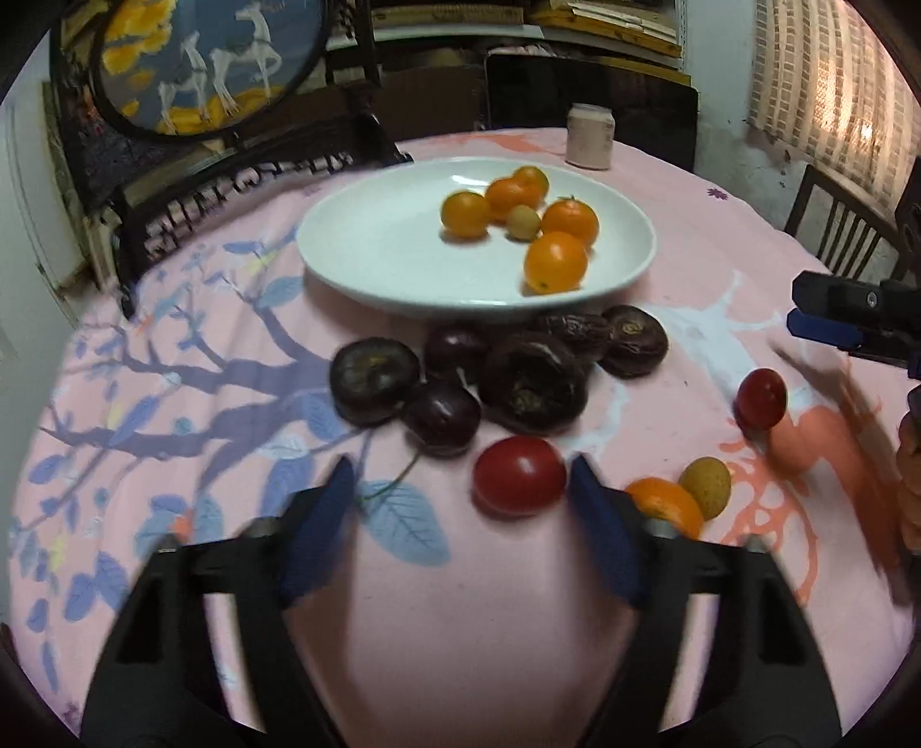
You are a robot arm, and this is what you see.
**Question:** Seen from the wrist camera, is moving the orange fruit located at [665, 505] toward the red cherry tomato located at [520, 475] a move to the right or to the left?
**Answer:** Left.

**Question:** if the fingers only open to 10 millimetres, is the red cherry tomato located at [520, 475] too wide for them? Return a boolean.
**Answer:** True

